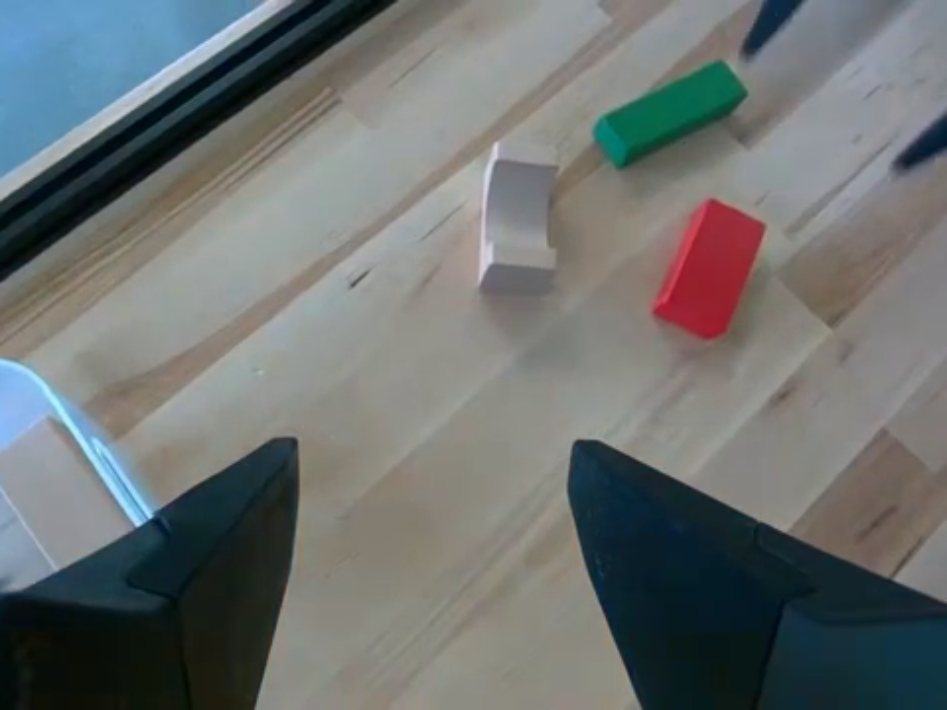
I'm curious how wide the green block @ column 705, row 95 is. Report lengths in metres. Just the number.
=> 0.027
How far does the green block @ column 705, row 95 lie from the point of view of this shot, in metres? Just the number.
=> 0.320
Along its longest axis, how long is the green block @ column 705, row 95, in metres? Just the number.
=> 0.080
